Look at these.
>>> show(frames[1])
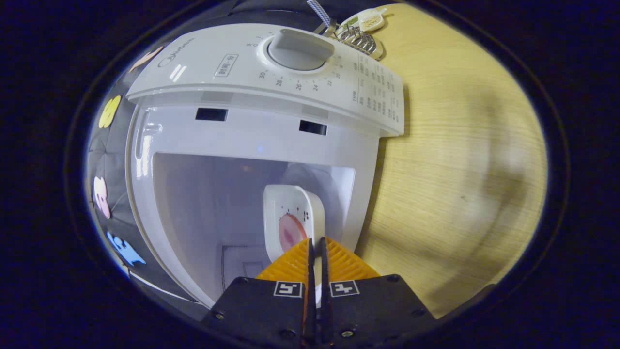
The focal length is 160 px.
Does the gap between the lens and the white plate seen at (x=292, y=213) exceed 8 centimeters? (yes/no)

yes

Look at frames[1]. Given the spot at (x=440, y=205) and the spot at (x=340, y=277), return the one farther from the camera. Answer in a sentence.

That would be the spot at (x=440, y=205).

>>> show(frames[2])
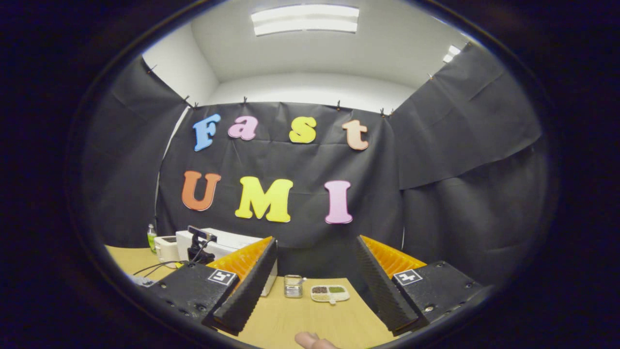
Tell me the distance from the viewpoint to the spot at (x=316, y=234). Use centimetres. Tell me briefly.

92.5 centimeters.

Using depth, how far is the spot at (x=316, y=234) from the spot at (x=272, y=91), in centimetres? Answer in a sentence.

I get 201.6 centimeters.

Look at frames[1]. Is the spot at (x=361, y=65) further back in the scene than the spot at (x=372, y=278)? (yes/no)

yes

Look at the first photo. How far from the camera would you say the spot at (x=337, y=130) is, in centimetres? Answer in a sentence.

Its depth is about 12.9 centimeters.

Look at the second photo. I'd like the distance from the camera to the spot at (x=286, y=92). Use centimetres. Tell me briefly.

177.8 centimeters, roughly.

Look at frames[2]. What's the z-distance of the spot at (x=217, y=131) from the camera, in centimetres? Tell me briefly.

Roughly 111.4 centimeters.

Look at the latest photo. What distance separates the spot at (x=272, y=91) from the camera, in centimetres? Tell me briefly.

178.8 centimeters.

